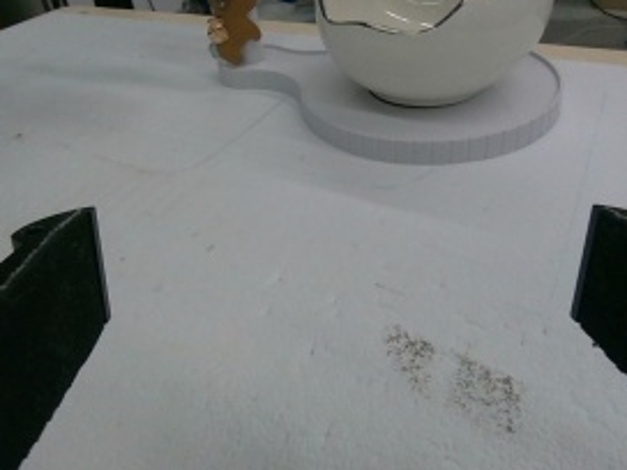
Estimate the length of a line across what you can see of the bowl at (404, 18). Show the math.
Real size ~ 12.5 cm
Endpoints: (316, 18), (547, 18)
Size in the image = 547 - 316 = 231 px
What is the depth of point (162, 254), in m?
0.249
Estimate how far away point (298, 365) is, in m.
0.189
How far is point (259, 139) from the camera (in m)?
0.329
